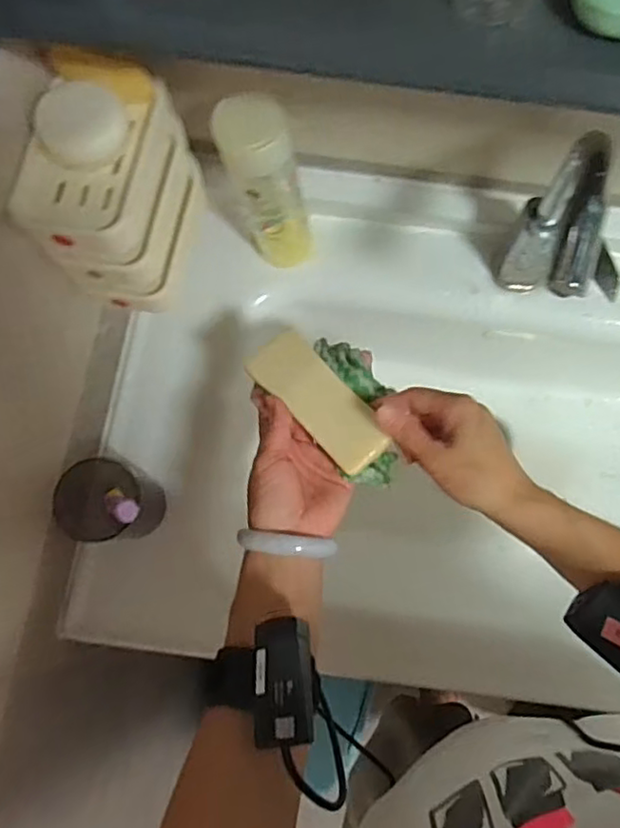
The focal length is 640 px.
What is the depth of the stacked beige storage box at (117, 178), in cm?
51.5
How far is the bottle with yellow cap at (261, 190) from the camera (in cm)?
58.9
